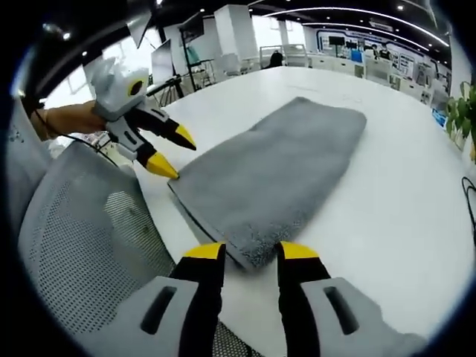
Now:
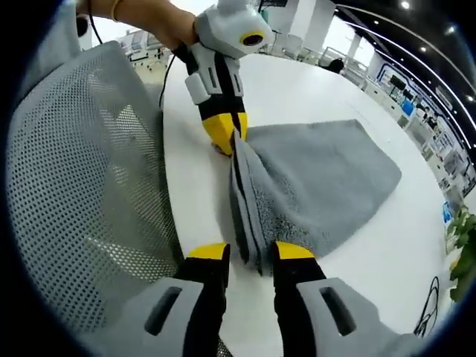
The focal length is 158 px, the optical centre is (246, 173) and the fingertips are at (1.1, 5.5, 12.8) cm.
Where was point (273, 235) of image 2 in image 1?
[241, 239]
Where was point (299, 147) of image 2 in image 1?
[244, 152]
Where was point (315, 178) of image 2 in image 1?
[267, 168]
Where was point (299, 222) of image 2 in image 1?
[258, 217]
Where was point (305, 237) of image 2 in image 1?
[274, 229]
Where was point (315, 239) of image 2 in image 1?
[286, 225]
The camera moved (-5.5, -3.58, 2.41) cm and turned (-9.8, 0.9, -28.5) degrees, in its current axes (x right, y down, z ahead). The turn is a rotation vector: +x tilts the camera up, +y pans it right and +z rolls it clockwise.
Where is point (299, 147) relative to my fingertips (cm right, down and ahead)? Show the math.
Same point in image 1: (244, 152)
Lens distortion: small
Without the rotation = (244, 152) rotated by (9.8, -0.9, 28.5) degrees = (259, 126)
Parallax in x = 259 - 299 = -40 px
Pixels from centre = 259 - 246 = 13 px
Depth = (focal length * move right - pixels from centre * move ahead) / parallax = (158 * (-5.5) - 13 * 2.41) / (-40) = (-869 - 31.33) / (-40) = -900.33 / (-40) = 22.5 cm
Right of the camera ≈ 8.0 cm
Down from the camera ≈ -3.9 cm
Offset = (right, down, depth) - fingertips = (8.0, -3.9, 22.5) - (1.1, 5.5, 12.8) = (6.9, -9.4, 9.7) cm
Would closing now pinch that exact spot? no
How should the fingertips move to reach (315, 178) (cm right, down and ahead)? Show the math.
Same point in image 1: (267, 168)
Lens distortion: too large to triangulate
Depth ≈ 19.2 cm
Right of the camera ≈ 9.1 cm
Down from the camera ≈ 0.6 cm
Offset = (right, down, depth) - fingertips = (9.1, 0.6, 19.2) - (1.1, 5.5, 12.8) = (8.0, -4.9, 6.4) cm
Would closing now pinch that exact spot? no
